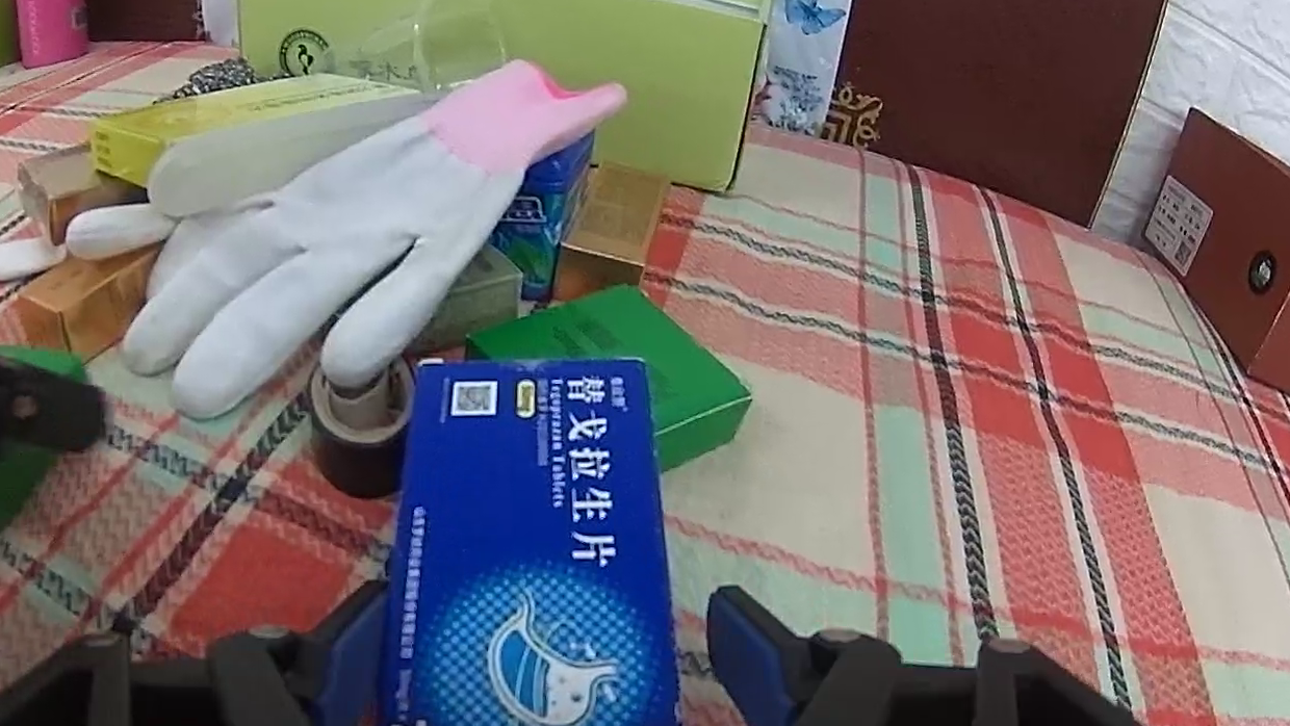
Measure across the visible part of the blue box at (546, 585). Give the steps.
True size ≈ 4.9 cm
Opposite edges: (390, 589), (667, 582)
Size in the image = √((667 - 390)² + (589 - 582)²) = 277 px
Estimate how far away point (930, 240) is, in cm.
35.5
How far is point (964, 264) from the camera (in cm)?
34.1
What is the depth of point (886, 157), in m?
0.460
